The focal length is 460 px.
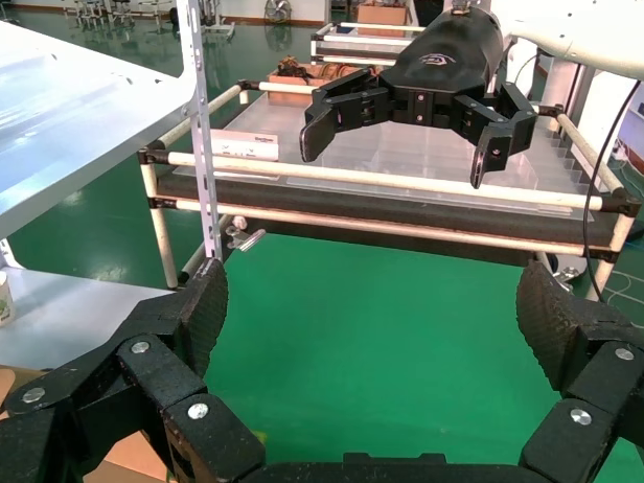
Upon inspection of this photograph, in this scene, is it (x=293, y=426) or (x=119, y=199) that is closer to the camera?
(x=293, y=426)

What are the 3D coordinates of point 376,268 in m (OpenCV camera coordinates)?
(0.093, 0.045, 0.753)

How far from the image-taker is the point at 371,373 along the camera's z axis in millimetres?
578

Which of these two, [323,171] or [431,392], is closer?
[431,392]

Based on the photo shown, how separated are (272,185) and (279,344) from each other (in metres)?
0.504

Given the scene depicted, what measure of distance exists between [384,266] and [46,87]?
0.534 m

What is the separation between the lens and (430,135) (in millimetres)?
1280

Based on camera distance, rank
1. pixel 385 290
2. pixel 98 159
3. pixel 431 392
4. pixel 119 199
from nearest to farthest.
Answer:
pixel 98 159, pixel 431 392, pixel 385 290, pixel 119 199

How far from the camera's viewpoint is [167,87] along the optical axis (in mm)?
602

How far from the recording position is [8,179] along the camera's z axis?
1.411 ft

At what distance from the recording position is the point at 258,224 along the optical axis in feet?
3.503

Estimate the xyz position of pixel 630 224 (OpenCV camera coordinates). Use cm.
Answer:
(62.2, -3.5, 87.3)

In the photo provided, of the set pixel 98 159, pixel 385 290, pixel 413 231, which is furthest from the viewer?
pixel 413 231

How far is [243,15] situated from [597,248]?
5.013m

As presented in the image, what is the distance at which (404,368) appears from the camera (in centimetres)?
58.4

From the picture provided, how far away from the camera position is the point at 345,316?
0.661 meters

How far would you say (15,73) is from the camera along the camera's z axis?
600 mm

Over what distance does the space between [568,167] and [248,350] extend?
3.109 feet

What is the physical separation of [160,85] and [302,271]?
33.7 centimetres

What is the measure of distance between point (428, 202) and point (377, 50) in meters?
1.287

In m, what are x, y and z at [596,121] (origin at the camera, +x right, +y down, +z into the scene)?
(0.882, -0.385, 1.406)

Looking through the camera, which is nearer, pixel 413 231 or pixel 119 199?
pixel 413 231

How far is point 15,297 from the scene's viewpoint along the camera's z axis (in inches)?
35.18
